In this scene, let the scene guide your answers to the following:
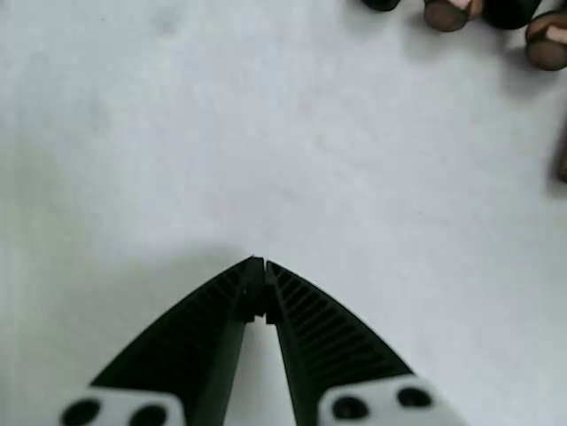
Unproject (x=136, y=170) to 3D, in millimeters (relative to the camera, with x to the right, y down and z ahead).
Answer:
(-54, -15, 147)

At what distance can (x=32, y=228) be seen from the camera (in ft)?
0.48

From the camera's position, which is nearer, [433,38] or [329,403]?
[329,403]

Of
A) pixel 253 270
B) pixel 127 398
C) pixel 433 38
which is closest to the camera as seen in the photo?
pixel 127 398

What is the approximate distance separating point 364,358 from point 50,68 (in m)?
0.15

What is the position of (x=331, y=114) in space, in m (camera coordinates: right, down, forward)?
(0.017, -0.036, 0.145)

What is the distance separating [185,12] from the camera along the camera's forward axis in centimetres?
15.4

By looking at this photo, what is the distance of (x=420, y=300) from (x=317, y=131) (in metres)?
0.07

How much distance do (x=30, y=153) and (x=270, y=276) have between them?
0.10 metres

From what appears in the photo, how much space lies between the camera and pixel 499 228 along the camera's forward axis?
136mm

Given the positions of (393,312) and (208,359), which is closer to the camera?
(208,359)

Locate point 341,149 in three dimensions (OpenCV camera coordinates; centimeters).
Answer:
(2.1, -2.3, 14.3)

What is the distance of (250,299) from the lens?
119mm

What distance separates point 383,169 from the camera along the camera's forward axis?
0.14m

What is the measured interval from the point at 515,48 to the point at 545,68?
1.3cm

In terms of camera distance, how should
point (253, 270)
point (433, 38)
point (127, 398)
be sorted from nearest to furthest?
point (127, 398)
point (253, 270)
point (433, 38)

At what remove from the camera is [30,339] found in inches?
5.65

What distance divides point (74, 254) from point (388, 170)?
4.59 inches

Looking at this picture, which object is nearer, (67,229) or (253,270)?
(253,270)

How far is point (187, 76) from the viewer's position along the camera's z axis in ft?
0.49

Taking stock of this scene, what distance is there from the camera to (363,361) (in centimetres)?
8.9

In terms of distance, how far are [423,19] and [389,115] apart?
3.8cm

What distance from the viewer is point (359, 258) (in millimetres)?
139
